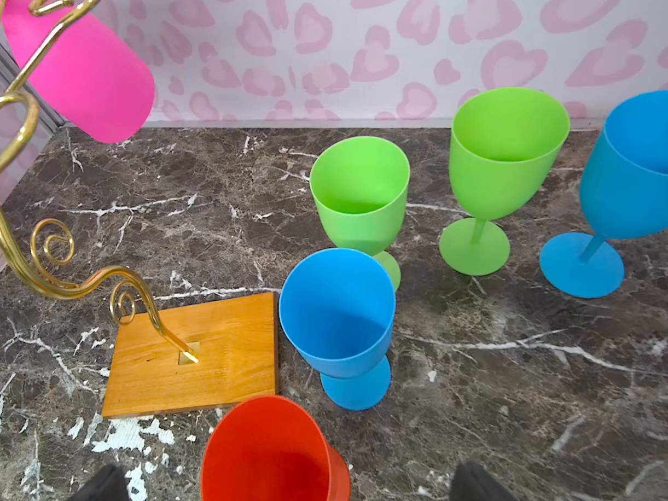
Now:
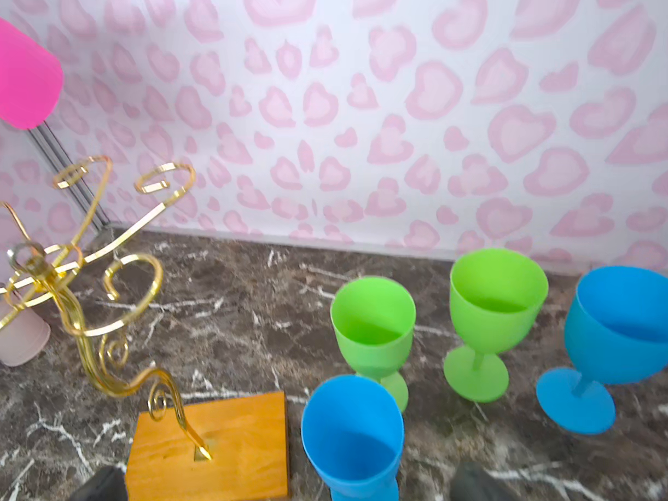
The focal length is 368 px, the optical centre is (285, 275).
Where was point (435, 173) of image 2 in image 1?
[434, 13]
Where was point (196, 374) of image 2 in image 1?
[173, 275]
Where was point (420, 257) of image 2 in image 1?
[415, 127]
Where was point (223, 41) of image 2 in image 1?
out of view
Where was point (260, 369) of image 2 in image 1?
[241, 264]
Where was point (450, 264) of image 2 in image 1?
[449, 128]
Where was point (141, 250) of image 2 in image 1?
[101, 150]
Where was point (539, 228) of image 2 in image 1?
[554, 77]
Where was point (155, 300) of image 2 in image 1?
[122, 202]
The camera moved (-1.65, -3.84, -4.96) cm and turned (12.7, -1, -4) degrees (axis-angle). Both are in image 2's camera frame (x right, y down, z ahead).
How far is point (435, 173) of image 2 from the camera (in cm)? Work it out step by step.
Same point in image 1: (434, 13)
Lens distortion: small, but non-square pixels can throw off triangulation
Depth ≈ 55.4 cm
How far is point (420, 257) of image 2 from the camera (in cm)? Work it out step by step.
Same point in image 1: (415, 127)
Lens distortion: small, but non-square pixels can throw off triangulation
Depth ≈ 62.0 cm
